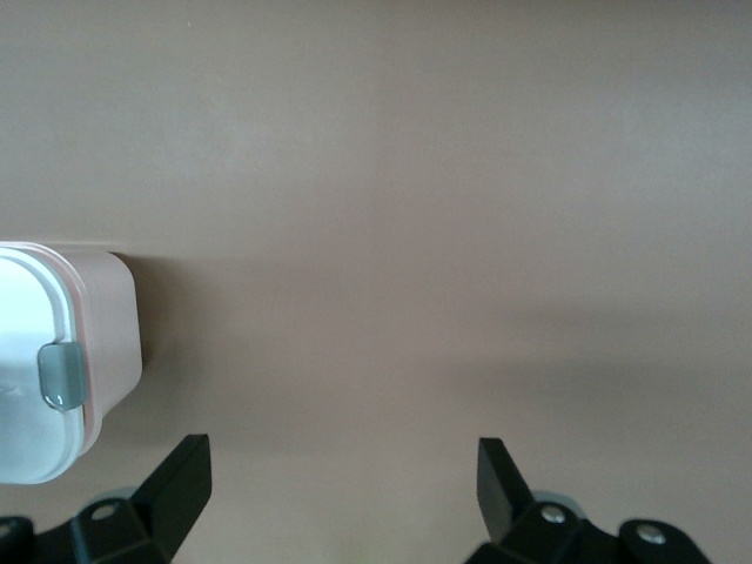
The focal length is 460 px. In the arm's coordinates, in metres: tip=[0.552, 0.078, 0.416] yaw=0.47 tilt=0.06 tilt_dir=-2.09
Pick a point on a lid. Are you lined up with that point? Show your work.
Lid: at (42, 363)
Spot straight below the gripper: (384, 281)
Error right in the image ≈ -0.327 m
Error up in the image ≈ -0.054 m
Image right, in the arm's axes = (cos(yaw), sin(yaw)) = (cos(0.47), sin(0.47)) = (0.892, 0.453)
Image up, in the arm's axes = (-sin(yaw), cos(yaw)) = (-0.453, 0.892)
Move = error right × image right + error up × image up = -0.327 × (0.892, 0.453) + (-0.054) × (-0.453, 0.892) = (-0.267, -0.196) m
Target = tip + move = (0.552, 0.078) + (-0.267, -0.196) = (0.285, -0.118) m
Distance to move = √((-0.267)² + (-0.196)²) = 0.331 m
Lined up (within 0.02 m)? 0.331 ≥ 0.02, so no
